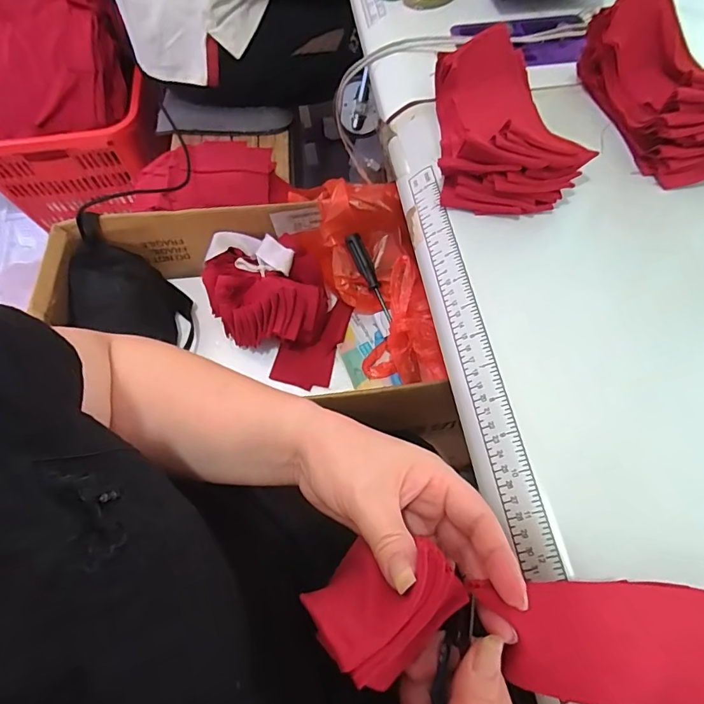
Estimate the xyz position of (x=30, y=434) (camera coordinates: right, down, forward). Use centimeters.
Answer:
(-13.7, 3.5, 19.3)

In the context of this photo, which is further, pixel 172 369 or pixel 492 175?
pixel 492 175

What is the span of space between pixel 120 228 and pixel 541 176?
57.4cm

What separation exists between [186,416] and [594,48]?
1.549 feet

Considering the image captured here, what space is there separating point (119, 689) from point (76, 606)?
0.035 metres

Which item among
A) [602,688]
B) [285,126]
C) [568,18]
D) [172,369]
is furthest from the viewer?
[285,126]

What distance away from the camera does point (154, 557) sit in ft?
0.683

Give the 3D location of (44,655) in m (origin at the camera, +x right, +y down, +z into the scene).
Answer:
(-0.107, 0.105, 0.158)

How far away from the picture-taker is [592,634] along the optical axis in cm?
22.7

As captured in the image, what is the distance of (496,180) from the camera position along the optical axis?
355 millimetres

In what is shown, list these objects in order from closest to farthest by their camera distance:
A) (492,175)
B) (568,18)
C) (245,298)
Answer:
(492,175), (568,18), (245,298)

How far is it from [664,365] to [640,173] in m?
0.177

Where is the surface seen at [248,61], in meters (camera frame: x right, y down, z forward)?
(-0.183, -0.514, 0.807)

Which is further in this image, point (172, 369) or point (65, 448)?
point (172, 369)

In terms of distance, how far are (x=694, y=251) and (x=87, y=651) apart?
45.7 cm

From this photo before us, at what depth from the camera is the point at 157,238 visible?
0.683 m

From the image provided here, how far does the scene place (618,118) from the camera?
0.410 m

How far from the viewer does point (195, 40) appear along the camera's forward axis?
76.6 cm

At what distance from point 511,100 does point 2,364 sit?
444mm

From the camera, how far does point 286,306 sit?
2.023ft

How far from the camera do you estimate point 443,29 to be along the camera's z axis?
0.487m

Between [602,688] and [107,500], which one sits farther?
[602,688]

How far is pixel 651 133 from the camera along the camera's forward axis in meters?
0.378
